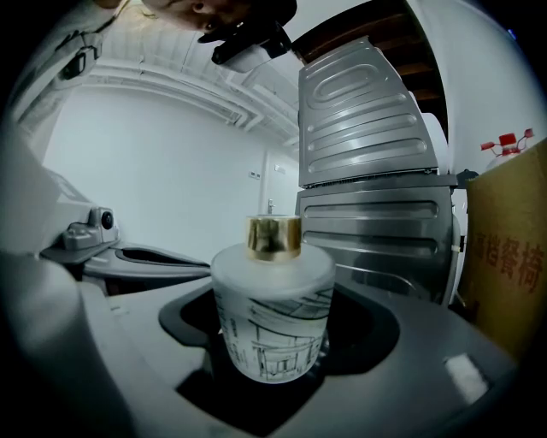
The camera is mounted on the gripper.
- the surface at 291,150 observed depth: 256cm
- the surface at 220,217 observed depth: 165cm
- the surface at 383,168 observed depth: 29cm
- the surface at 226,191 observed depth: 171cm
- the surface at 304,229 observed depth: 47cm
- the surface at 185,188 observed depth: 134cm
